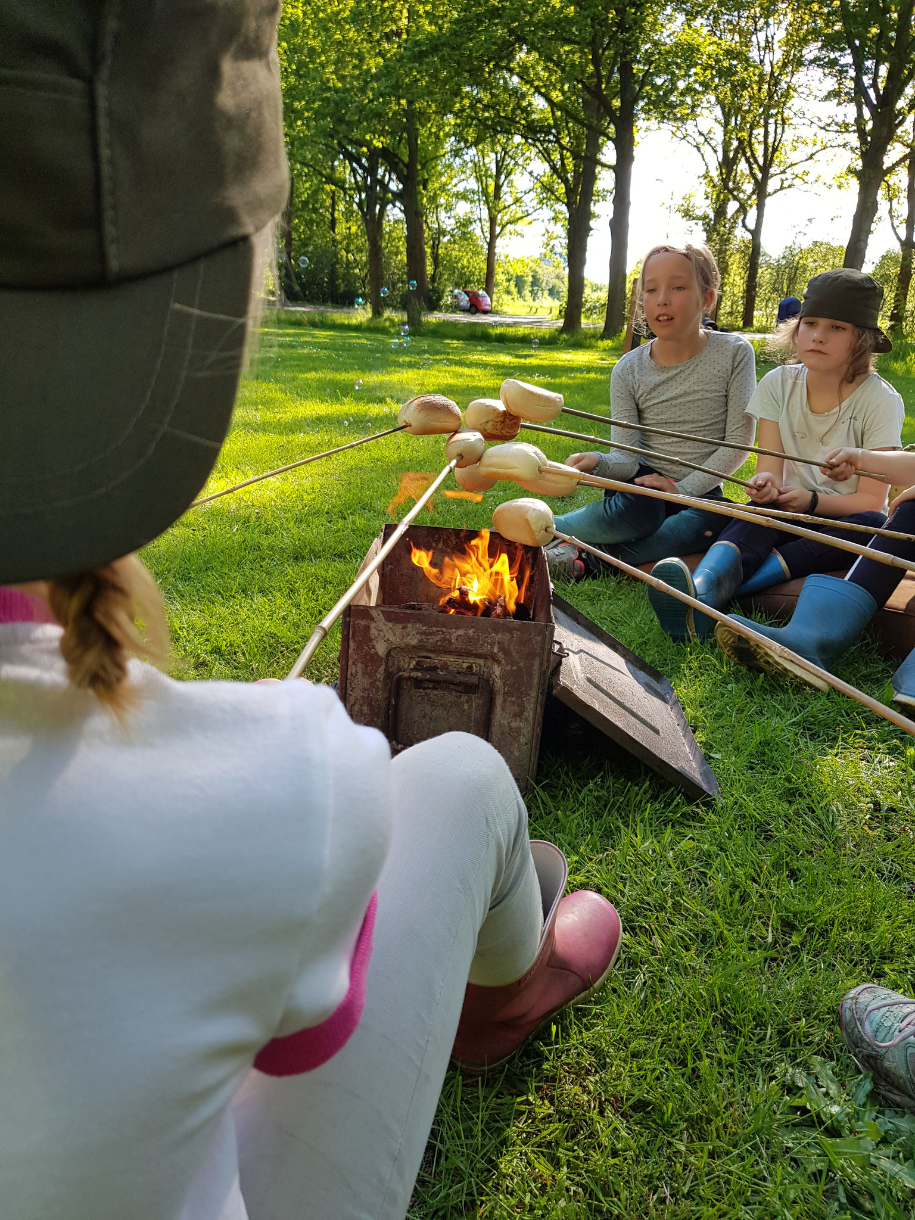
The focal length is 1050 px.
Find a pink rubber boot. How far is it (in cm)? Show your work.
Location: (549, 974)
Edge pixels: (471, 1071), (593, 893)
Size in the image = sqrt((593 - 471)^2 + (1071 - 893)^2) = 216 px
Actual size: about 19.4 cm
Distance from the camera = focal length * actual size / size in the image = 1050 * 19.4 / 216 = 94.3 cm
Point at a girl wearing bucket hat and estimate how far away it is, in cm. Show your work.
Location: (802, 428)
Edge pixels: (699, 637), (878, 286)
Size in the image = sqrt((878 - 699)^2 + (637 - 286)^2) = 394 px
Actual size: about 63.0 cm
Distance from the camera = focal length * actual size / size in the image = 1050 * 63.0 / 394 = 167.9 cm
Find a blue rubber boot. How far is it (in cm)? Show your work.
Location: (806, 628)
Edge pixels: (733, 659), (875, 600)
Size in the image = sqrt((875 - 733)^2 + (659 - 600)^2) = 154 px
Actual size: about 21.9 cm
Distance from the camera = focal length * actual size / size in the image = 1050 * 21.9 / 154 = 149.3 cm
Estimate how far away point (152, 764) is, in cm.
53.0
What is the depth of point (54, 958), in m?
0.518
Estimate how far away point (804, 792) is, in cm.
125.0
